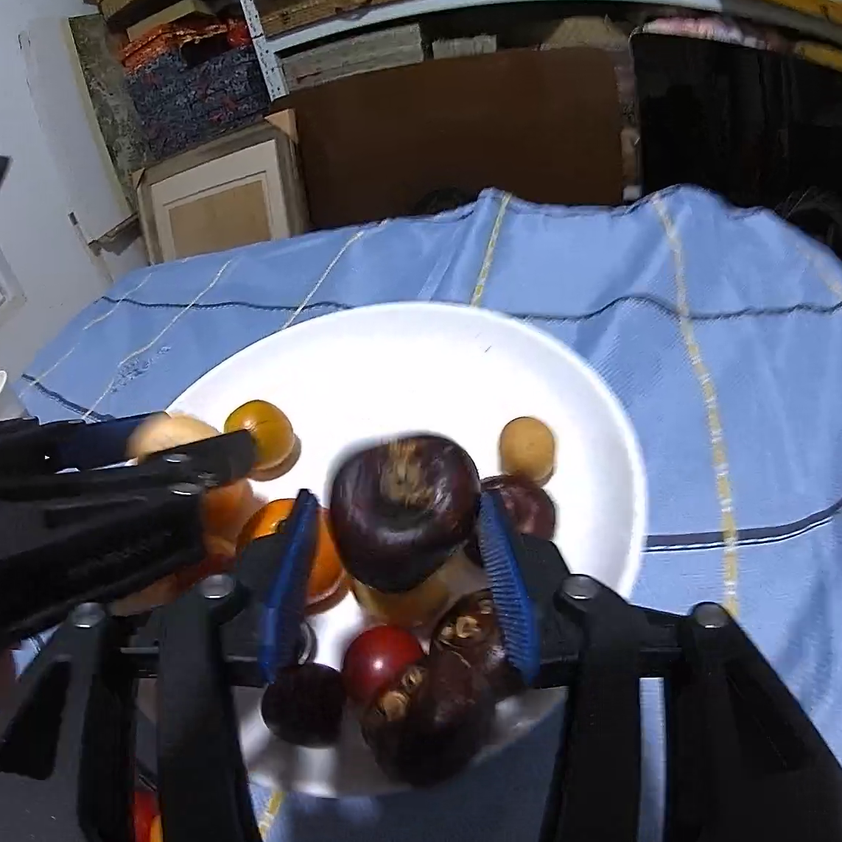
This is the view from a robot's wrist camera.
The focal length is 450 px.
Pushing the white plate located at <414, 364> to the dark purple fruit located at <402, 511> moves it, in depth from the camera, closer
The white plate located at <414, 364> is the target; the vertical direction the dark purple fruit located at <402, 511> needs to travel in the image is up.
